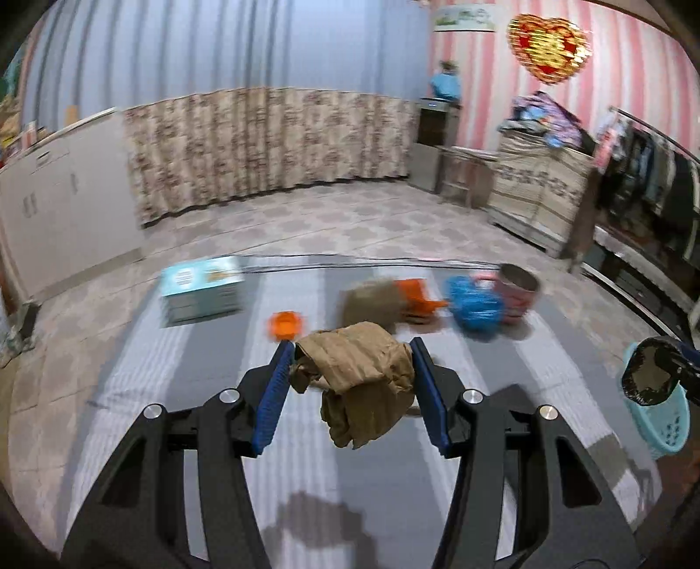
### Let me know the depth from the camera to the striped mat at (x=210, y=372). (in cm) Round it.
25 cm

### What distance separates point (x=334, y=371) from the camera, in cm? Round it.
9 cm

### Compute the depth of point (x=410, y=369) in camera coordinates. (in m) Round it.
0.10 m

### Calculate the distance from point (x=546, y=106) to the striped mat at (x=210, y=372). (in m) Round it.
2.47 m

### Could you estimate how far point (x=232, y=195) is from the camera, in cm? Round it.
205 cm

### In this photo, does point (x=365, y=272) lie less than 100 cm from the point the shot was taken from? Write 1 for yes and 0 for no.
1

